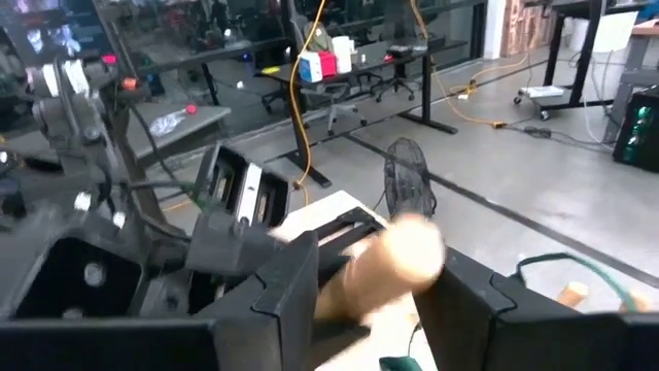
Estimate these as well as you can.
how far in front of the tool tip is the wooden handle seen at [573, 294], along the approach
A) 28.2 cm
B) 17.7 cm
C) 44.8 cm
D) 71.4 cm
B)

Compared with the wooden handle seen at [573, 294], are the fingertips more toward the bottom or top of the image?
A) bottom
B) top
B)

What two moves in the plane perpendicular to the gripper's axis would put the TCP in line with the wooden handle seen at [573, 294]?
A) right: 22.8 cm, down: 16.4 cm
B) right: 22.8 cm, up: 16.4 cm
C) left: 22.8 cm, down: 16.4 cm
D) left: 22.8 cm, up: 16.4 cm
A)

